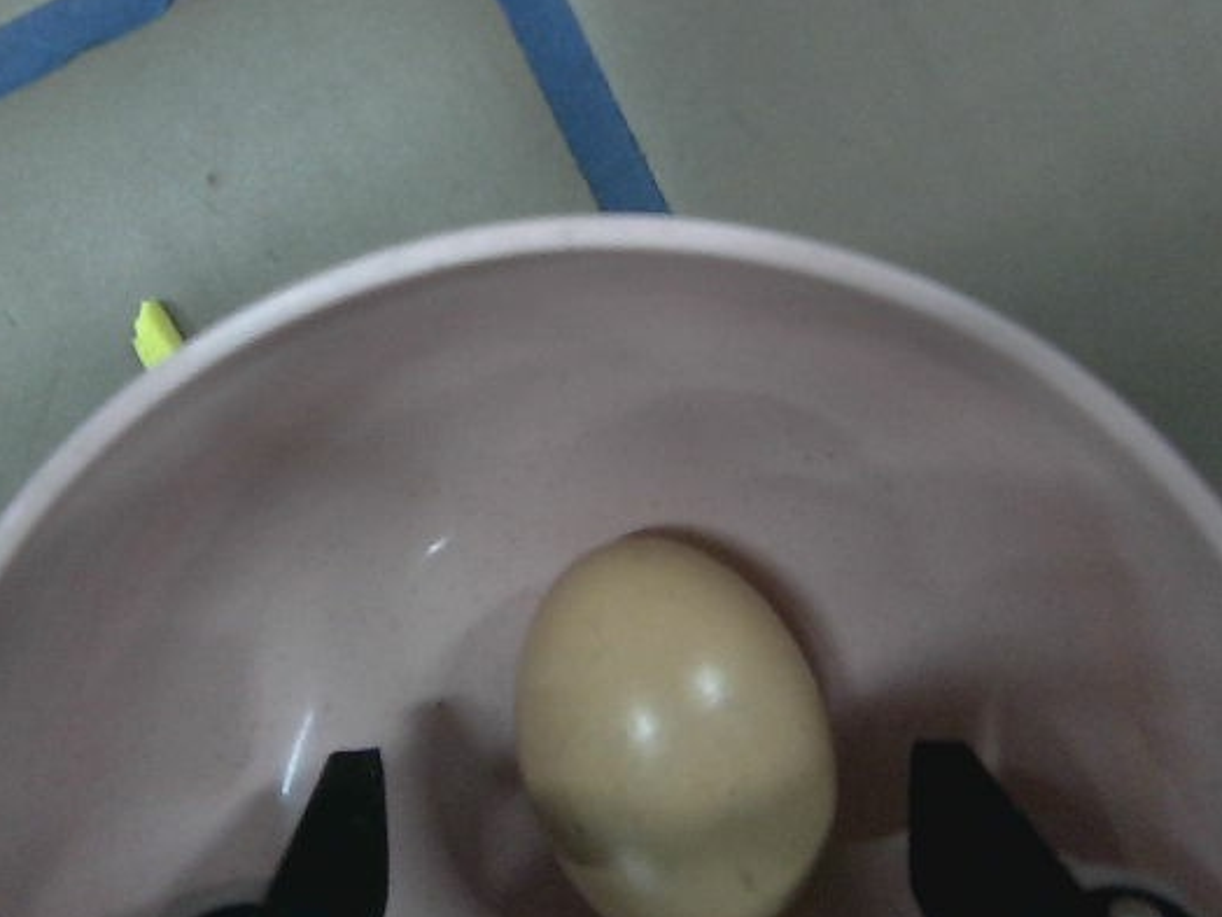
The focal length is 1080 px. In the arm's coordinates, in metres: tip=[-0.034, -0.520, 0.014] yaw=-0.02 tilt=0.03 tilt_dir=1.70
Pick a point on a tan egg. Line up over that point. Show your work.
Tan egg: pixel (675, 766)
Spot straight below the gripper: (642, 794)
Error right in the picture ≈ 0.004 m
Error up in the picture ≈ 0.012 m
Picture right, in the arm's axes = (cos(yaw), sin(yaw)) = (cos(-0.02), sin(-0.02)) = (1.000, -0.020)
Picture up, in the arm's axes = (-sin(yaw), cos(yaw)) = (0.020, 1.000)
Move = error right × picture right + error up × picture up = 0.004 × (1.000, -0.020) + 0.012 × (0.020, 1.000) = (0.004, 0.012) m
Target = tip + move = (-0.034, -0.520) + (0.004, 0.012) = (-0.030, -0.508) m
Length of the move = √(0.004² + 0.012²) = 0.013 m
Lined up before moving (within 0.02 m)? 0.013 < 0.02, so yes
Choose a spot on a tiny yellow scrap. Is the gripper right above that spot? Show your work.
Tiny yellow scrap: pixel (152, 332)
Spot straight below the gripper: (642, 794)
Error right in the picture ≈ -0.076 m
Error up in the picture ≈ 0.069 m
Picture right, in the arm's axes = (cos(yaw), sin(yaw)) = (cos(-0.02), sin(-0.02)) = (1.000, -0.020)
Picture up, in the arm's axes = (-sin(yaw), cos(yaw)) = (0.020, 1.000)
Move = error right × picture right + error up × picture up = -0.076 × (1.000, -0.020) + 0.069 × (0.020, 1.000) = (-0.075, 0.071) m
Target = tip + move = (-0.034, -0.520) + (-0.075, 0.071) = (-0.109, -0.449) m
Length of the move = √((-0.075)² + 0.071²) = 0.103 m
Lined up (within 0.02 m)? 0.103 ≥ 0.02, so no
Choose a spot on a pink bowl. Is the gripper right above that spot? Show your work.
Pink bowl: pixel (509, 451)
Spot straight below the gripper: (642, 794)
Error right in the picture ≈ -0.019 m
Error up in the picture ≈ 0.052 m
Picture right, in the arm's axes = (cos(yaw), sin(yaw)) = (cos(-0.02), sin(-0.02)) = (1.000, -0.020)
Picture up, in the arm's axes = (-sin(yaw), cos(yaw)) = (0.020, 1.000)
Move = error right × picture right + error up × picture up = -0.019 × (1.000, -0.020) + 0.052 × (0.020, 1.000) = (-0.018, 0.052) m
Target = tip + move = (-0.034, -0.520) + (-0.018, 0.052) = (-0.052, -0.468) m
Length of the move = √((-0.018)² + 0.052²) = 0.055 m
Lined up (within 0.02 m)? 0.055 ≥ 0.02, so no
